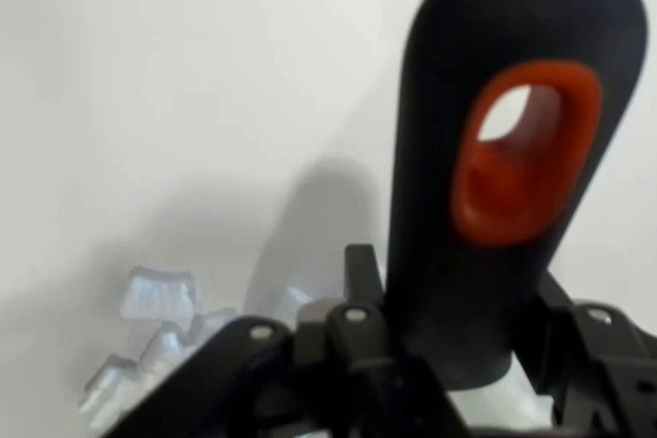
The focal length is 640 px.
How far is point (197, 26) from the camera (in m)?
0.269
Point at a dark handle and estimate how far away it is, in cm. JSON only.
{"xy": [530, 17], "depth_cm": 8.1}
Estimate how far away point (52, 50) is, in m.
0.270
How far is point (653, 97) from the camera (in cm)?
27.6
